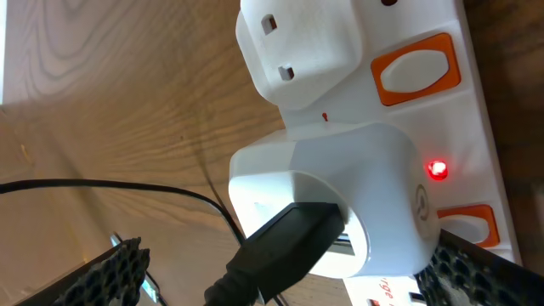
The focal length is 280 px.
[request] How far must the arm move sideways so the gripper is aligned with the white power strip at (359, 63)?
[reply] The sideways correction needed to align the end effector with the white power strip at (359, 63) is 0.028 m to the right.
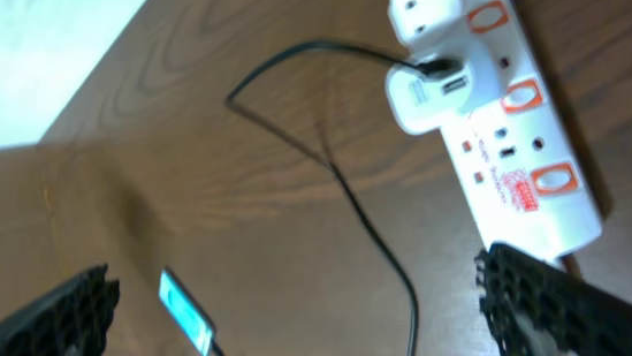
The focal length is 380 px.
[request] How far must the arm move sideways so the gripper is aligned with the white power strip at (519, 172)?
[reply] The sideways correction needed to align the end effector with the white power strip at (519, 172) is 0.149 m to the right.
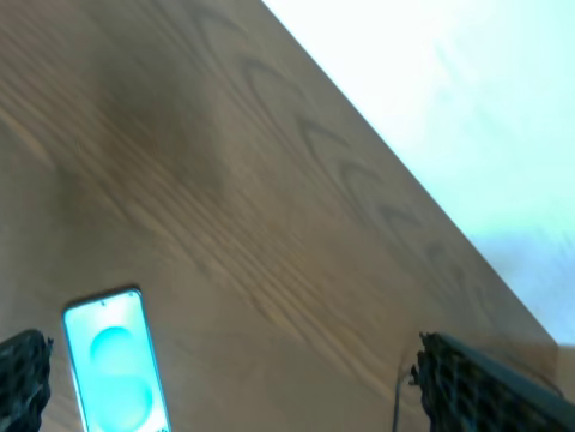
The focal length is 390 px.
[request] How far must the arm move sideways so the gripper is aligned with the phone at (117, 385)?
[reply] The sideways correction needed to align the end effector with the phone at (117, 385) is 0.098 m to the left.
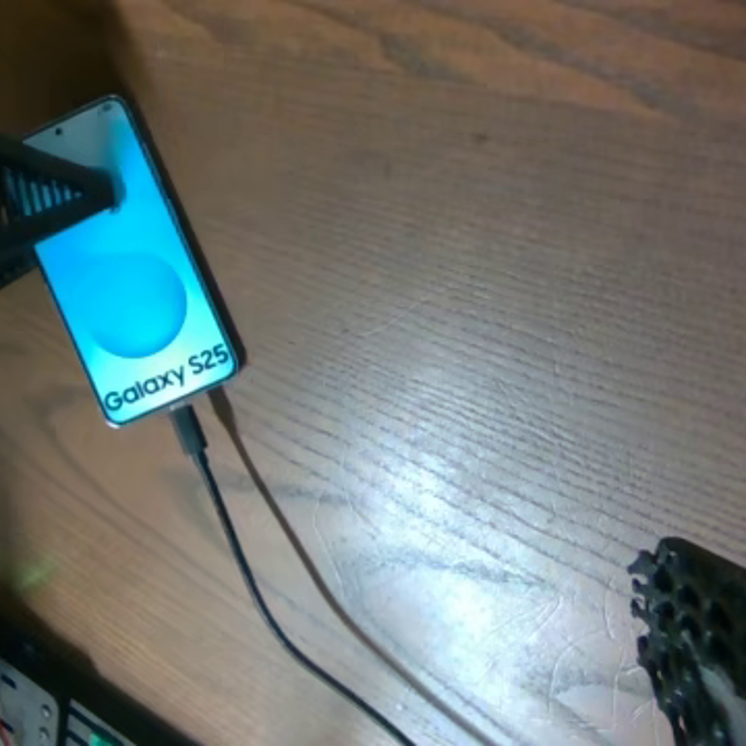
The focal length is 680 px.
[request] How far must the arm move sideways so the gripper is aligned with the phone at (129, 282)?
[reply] The sideways correction needed to align the end effector with the phone at (129, 282) is 0.074 m to the left.
